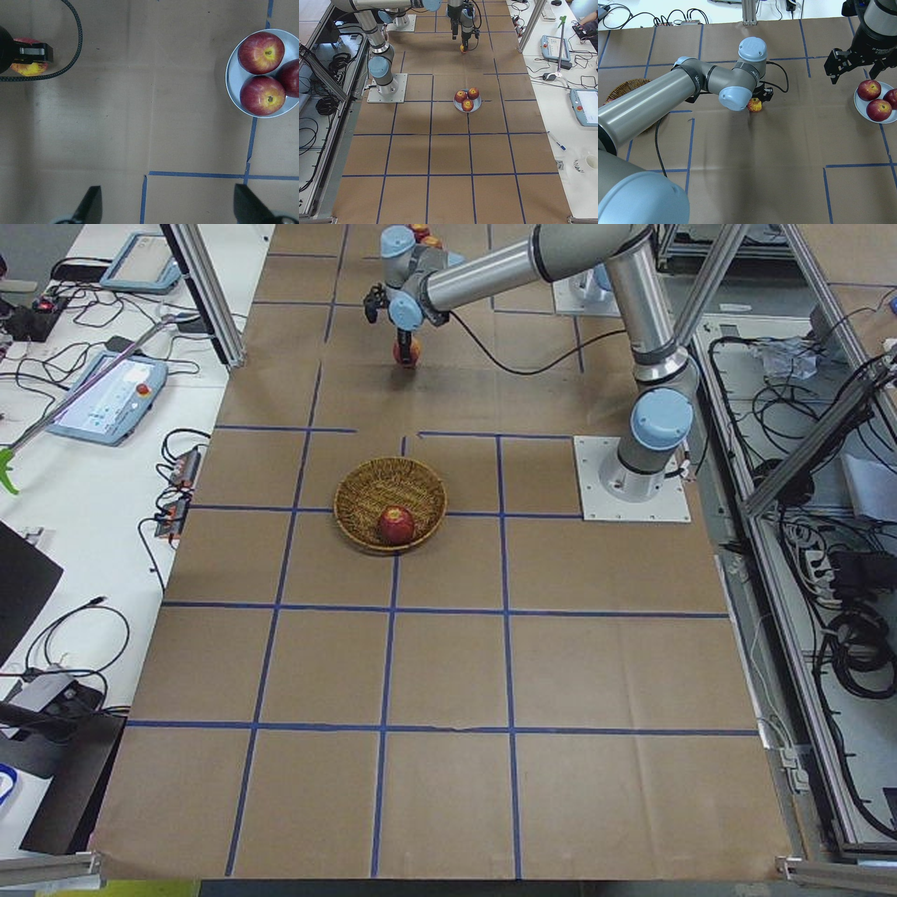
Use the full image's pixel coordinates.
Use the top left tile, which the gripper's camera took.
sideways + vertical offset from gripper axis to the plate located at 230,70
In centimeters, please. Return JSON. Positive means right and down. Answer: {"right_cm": 15.5, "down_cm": -11.9}
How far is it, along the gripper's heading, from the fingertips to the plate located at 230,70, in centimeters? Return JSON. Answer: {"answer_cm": 30.8}
